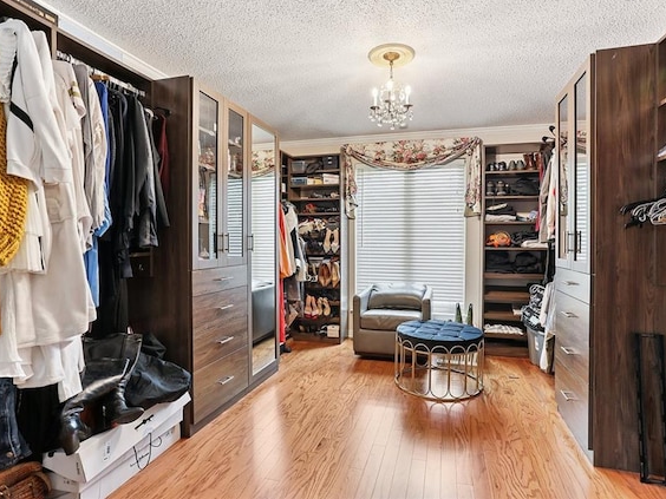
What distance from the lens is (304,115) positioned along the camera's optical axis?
379 cm

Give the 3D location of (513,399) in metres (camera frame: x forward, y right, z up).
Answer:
(2.70, 1.28, -1.07)

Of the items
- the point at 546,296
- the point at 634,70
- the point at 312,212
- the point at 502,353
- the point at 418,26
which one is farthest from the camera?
the point at 312,212

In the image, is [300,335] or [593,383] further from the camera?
[300,335]

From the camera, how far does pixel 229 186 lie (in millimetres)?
2615

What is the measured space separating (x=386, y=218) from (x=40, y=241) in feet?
11.7

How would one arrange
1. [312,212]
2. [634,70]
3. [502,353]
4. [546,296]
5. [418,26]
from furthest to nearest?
1. [312,212]
2. [502,353]
3. [546,296]
4. [418,26]
5. [634,70]

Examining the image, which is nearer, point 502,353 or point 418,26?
point 418,26

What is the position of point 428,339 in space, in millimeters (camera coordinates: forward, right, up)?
(2698, 674, -634)

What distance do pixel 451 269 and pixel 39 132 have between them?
12.5 feet

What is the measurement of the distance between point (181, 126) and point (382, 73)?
149 centimetres

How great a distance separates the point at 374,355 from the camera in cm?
366

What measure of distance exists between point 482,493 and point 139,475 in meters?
1.61

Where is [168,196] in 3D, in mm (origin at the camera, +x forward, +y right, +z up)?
(2254, -944, 306)

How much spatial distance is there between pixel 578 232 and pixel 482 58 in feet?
4.41

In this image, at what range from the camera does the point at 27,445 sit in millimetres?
1610

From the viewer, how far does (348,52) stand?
2504 mm

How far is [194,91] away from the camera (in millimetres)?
2212

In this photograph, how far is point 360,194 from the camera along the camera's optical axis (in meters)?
4.54

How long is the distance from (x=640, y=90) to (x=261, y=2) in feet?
6.30

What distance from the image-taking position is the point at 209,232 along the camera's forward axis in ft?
8.00

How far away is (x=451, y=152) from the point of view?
4062 millimetres
